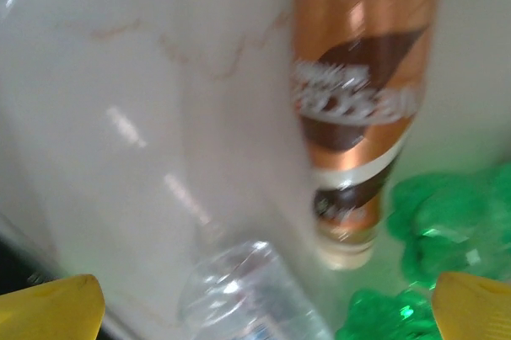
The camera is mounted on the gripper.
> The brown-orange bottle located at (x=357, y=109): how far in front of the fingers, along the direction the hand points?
5.3 centimeters
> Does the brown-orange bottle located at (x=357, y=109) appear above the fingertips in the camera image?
Yes
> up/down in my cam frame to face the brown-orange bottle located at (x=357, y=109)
Up
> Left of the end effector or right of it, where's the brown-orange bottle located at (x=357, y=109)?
Right
